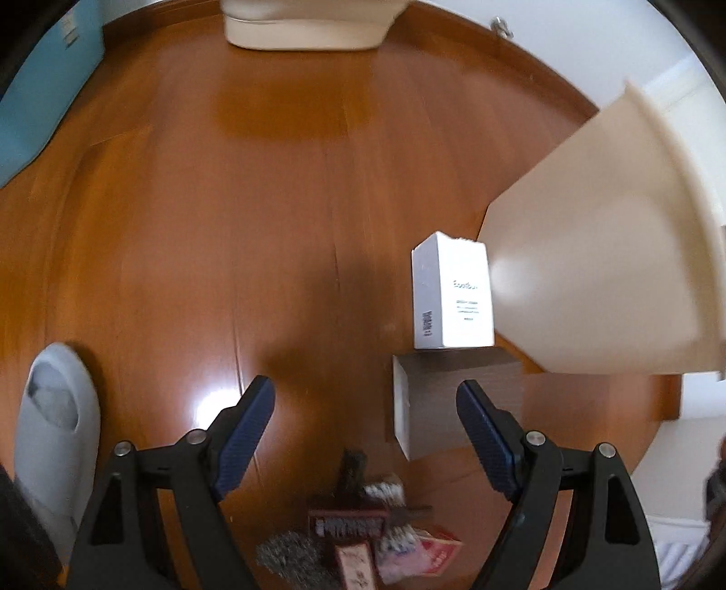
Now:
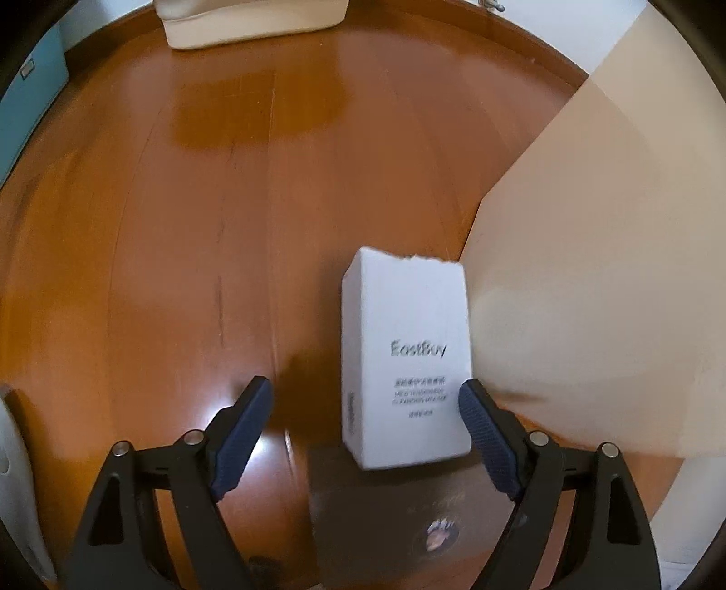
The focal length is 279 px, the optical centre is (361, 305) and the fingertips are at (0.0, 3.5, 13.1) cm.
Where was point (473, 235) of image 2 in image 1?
[485, 227]
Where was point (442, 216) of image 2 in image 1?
[464, 213]
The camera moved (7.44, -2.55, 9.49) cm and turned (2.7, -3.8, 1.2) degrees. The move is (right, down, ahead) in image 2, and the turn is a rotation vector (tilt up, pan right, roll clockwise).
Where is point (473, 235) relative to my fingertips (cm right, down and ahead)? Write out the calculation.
Same point in image 1: (485, 227)
Lens distortion: too large to triangulate
Depth by eye ≈ 17.1 cm
Right of the camera ≈ 7.4 cm
Down from the camera ≈ -4.7 cm
From the fingertips = (right, down, depth) - fingertips = (7.4, -4.7, 17.1) - (0.0, 3.5, 13.1) = (7.4, -8.2, 4.0) cm
Between the fingers? no
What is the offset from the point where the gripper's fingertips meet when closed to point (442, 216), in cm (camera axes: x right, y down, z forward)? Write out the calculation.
Same point in image 1: (464, 213)
Lens distortion: too large to triangulate
Depth by eye ≈ 18.1 cm
Right of the camera ≈ 5.6 cm
Down from the camera ≈ -6.1 cm
From the fingertips = (right, down, depth) - fingertips = (5.6, -6.1, 18.1) - (0.0, 3.5, 13.1) = (5.6, -9.6, 5.0) cm
Between the fingers? no
